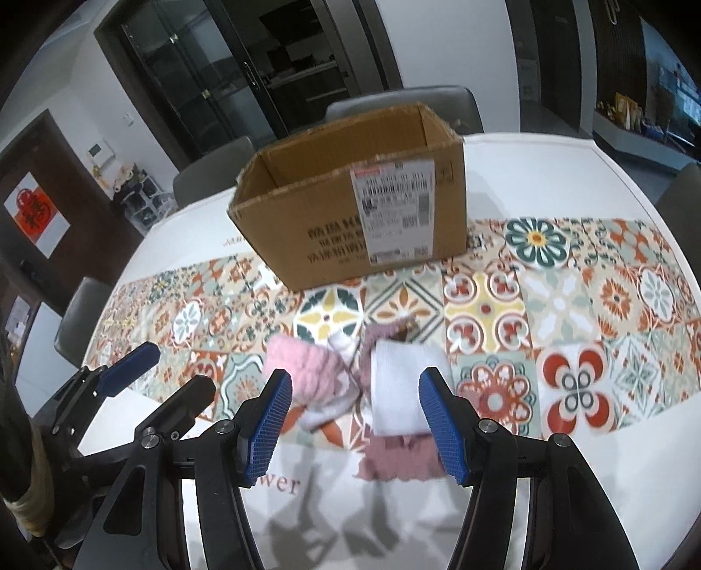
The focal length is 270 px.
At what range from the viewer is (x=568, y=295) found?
23.3 centimetres

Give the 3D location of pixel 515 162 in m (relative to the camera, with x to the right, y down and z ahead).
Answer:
(0.292, -0.254, 0.380)

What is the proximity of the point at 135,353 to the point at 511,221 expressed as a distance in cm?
43.0

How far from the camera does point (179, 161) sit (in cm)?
141.7

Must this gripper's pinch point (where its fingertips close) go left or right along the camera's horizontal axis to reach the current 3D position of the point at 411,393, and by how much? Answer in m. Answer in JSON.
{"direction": "right", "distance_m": 0.046}

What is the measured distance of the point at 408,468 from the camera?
0.651 ft

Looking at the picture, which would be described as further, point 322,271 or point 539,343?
point 322,271

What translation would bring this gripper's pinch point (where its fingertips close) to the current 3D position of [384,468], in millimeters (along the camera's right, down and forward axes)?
(26, 111, 77)

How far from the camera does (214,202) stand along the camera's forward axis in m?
0.659

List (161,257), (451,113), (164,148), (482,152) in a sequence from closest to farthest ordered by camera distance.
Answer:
1. (482,152)
2. (451,113)
3. (161,257)
4. (164,148)

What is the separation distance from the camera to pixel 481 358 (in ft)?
0.773

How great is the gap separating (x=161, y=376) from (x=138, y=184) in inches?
73.33

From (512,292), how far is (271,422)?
0.892 feet

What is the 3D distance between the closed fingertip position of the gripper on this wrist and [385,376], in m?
0.092

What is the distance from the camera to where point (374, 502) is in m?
0.191

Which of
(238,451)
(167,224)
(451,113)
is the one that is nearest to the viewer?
(238,451)

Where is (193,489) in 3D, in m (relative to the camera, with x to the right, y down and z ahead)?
(-0.204, 0.237, 0.235)

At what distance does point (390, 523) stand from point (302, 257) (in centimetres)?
28.4

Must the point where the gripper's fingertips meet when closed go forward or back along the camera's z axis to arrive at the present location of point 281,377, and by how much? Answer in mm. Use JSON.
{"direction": "back", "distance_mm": 23}

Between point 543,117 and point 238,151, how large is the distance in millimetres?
3000

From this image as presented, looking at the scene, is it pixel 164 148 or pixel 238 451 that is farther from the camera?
pixel 164 148

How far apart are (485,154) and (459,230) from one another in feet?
0.928

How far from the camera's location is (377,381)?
21.3 cm

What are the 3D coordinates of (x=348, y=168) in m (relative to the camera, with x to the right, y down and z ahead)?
(-0.005, -0.111, 0.206)

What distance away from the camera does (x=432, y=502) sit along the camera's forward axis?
6.99 inches

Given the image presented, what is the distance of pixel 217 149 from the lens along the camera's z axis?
2.086 ft
